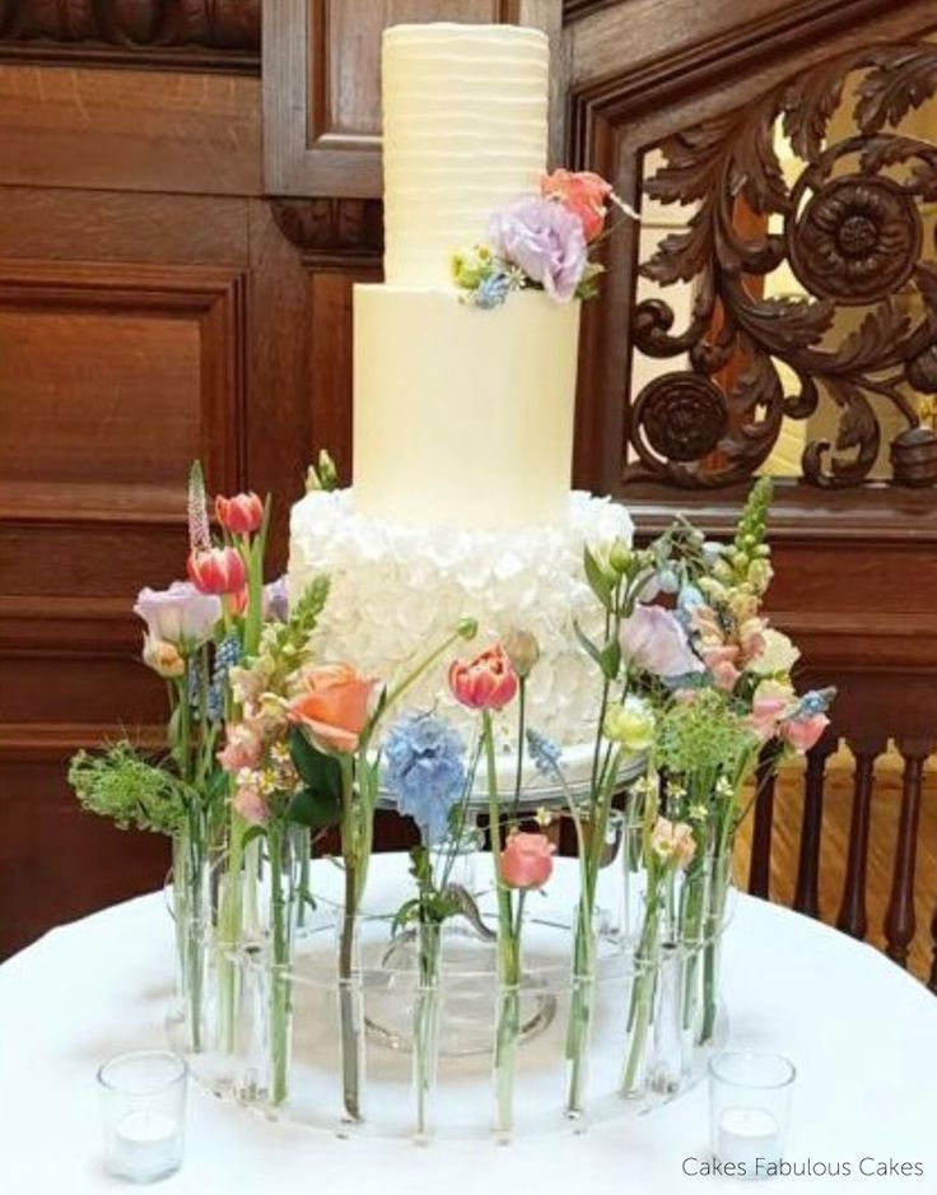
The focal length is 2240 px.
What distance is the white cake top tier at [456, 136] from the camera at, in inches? 60 in
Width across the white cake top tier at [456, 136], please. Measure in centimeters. 11 cm
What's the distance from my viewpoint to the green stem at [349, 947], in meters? 1.39 m
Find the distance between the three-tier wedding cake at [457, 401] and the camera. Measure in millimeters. 1543 mm
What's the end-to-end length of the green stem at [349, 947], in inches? 9 in
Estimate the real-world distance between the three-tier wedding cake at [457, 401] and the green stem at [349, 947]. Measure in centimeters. 39 cm
